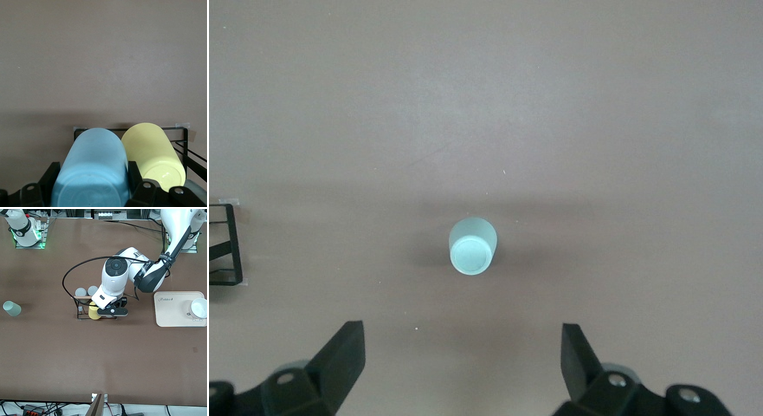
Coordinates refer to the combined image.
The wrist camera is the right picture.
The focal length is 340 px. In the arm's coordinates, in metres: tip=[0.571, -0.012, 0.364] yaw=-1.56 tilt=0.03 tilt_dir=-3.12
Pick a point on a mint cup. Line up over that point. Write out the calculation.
Mint cup: at (472, 245)
Spot straight below the gripper: (479, 213)
Gap right in the image: about -0.008 m
Gap up in the image: about -0.030 m
Image right, in the arm's axes = (cos(yaw), sin(yaw)) = (cos(-1.56), sin(-1.56)) = (0.011, -1.000)
Image up, in the arm's axes = (-sin(yaw), cos(yaw)) = (1.000, 0.011)
Move = gap right * image right + gap up * image up = -0.008 * (0.011, -1.000) + (-0.030) * (1.000, 0.011) = (-0.030, 0.008) m
Goal = tip + move = (0.571, -0.012) + (-0.030, 0.008) = (0.541, -0.004) m
Distance to move = sqrt((-0.030)^2 + 0.008^2) = 0.031 m
Lined up to begin with (within 0.02 m)? 0.031 >= 0.02, so no
